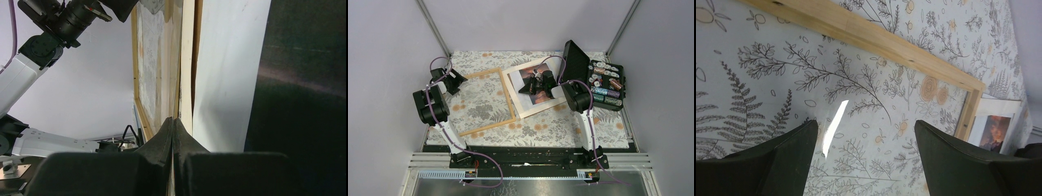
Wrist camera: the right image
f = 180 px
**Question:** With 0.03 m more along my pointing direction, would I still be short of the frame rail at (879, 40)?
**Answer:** yes

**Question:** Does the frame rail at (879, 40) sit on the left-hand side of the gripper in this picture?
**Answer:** no

